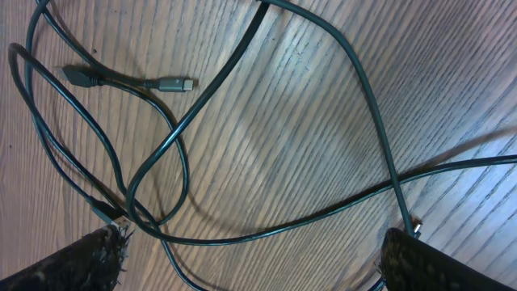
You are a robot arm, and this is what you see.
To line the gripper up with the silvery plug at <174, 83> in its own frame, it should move 6 centimeters to the left and 3 centimeters up.
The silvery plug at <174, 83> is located 14 centimeters from the end effector's fingertips.
